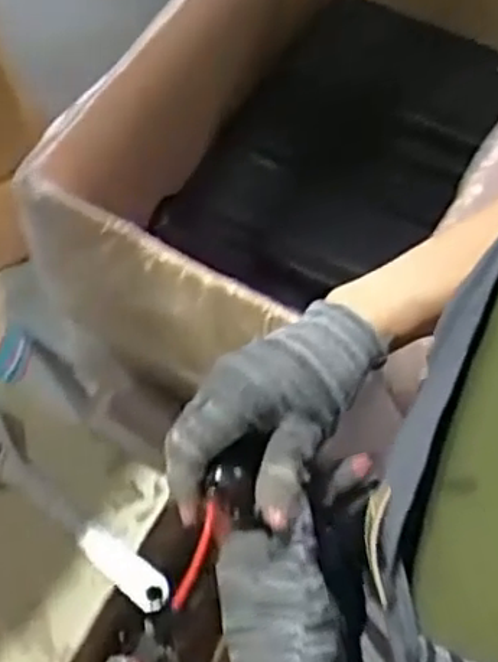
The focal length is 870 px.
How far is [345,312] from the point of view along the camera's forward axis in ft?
1.59

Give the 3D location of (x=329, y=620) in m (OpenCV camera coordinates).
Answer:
(0.040, 0.141, 0.432)

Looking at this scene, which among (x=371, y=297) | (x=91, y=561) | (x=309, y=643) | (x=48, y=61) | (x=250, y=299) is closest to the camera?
(x=309, y=643)

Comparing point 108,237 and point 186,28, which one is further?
point 186,28

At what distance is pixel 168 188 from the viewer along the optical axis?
0.97 m

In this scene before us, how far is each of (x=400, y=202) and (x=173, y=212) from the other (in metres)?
0.27

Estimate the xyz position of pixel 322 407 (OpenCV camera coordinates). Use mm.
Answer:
(39, 40, 459)

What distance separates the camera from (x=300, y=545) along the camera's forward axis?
0.45 meters

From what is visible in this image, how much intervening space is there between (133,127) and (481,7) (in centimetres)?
44.7

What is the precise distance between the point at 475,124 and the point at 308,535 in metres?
0.71

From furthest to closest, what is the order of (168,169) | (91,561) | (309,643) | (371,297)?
(168,169) > (91,561) > (371,297) > (309,643)

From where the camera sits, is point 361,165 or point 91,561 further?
point 361,165

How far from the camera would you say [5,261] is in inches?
70.38

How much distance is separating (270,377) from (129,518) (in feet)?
1.45

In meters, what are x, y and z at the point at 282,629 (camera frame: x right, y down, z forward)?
(0.016, 0.143, 0.426)

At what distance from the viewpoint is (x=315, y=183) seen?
1011 mm

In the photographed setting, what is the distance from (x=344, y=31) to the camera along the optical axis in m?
0.98

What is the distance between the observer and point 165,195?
3.185ft

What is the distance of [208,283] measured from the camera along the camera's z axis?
0.68m

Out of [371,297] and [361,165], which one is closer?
[371,297]

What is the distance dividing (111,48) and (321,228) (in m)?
1.06

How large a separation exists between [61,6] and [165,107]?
45.03 inches

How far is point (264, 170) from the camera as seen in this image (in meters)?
1.00
